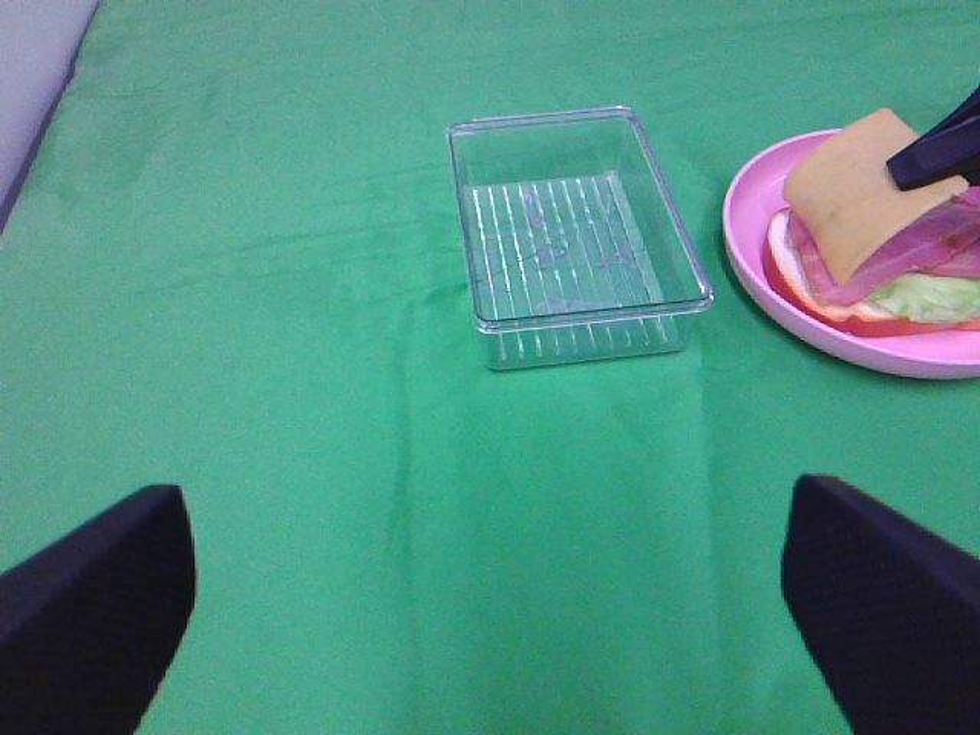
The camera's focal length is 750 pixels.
- which way to nudge the arm for the plate @ (x=947, y=356), left or right
- Right
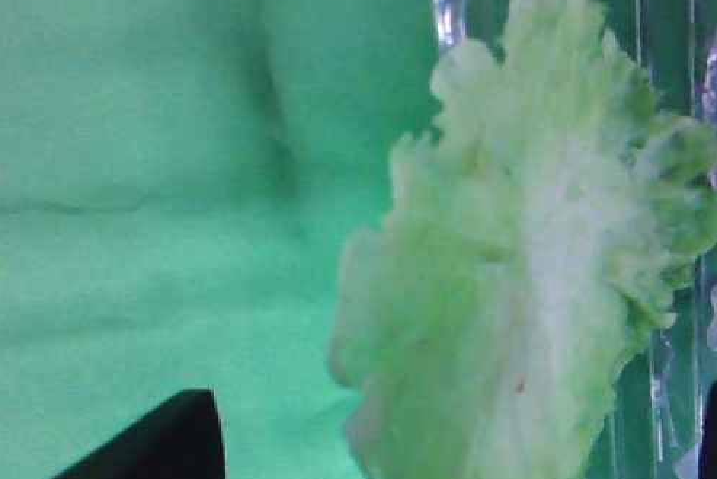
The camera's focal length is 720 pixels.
- which way to nudge the arm for the lettuce @ (x=605, y=181), left or right
- Right
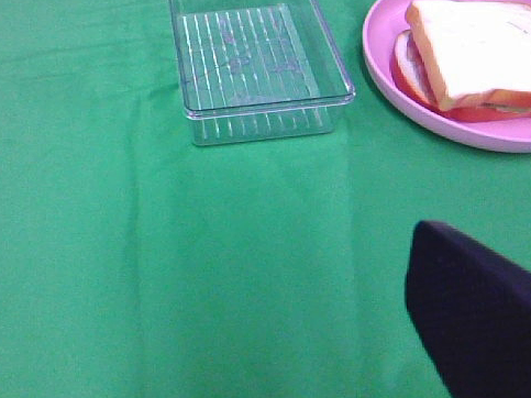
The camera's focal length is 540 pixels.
- which way to nudge the arm for the plate @ (x=519, y=135), left or right
- Right
